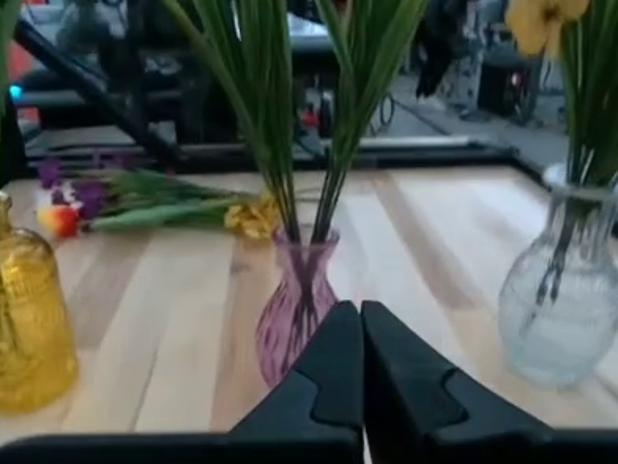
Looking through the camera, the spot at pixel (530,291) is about 336 mm away.
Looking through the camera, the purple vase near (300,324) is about 296 mm away.
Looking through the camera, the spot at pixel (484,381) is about 339 mm away.
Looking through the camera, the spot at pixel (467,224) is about 582 mm away.
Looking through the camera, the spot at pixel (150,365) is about 355 mm away.
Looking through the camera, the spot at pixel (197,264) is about 493 mm away.
